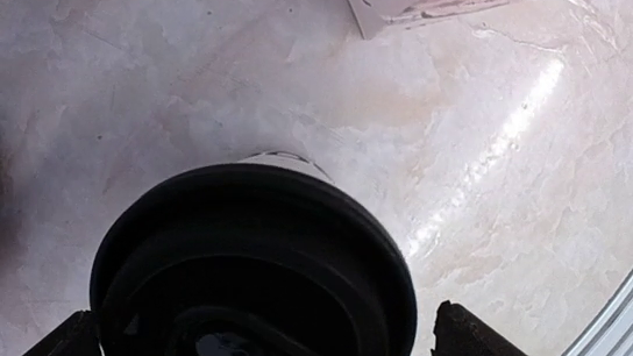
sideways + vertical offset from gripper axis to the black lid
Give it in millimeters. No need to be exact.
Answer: left 4 millimetres and up 18 millimetres
